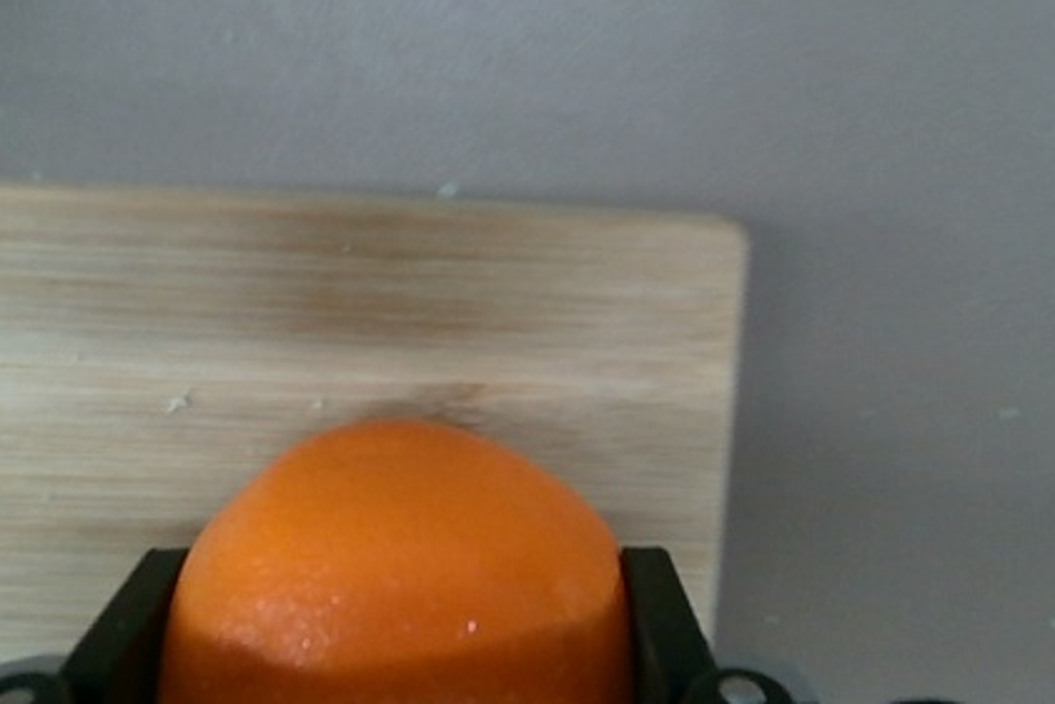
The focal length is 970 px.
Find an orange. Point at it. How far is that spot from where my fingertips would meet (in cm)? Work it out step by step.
Where the fingertips would meet: pixel (406, 588), depth ≈ 16.4 cm
Orange: pixel (399, 635), depth ≈ 12.5 cm
Forward = object depth - fingertip depth = 12.5 - 16.4 = -3.9 cm
Right of the fingertips ≈ 0.2 cm
Down from the fingertips ≈ -0.9 cm
Total distance = √(forward² + right² + down²) = √((-3.9)² + 0.2² + (-0.9)²) = 4.0 cm
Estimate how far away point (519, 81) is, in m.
0.20
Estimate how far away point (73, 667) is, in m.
0.12
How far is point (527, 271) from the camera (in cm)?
19.4
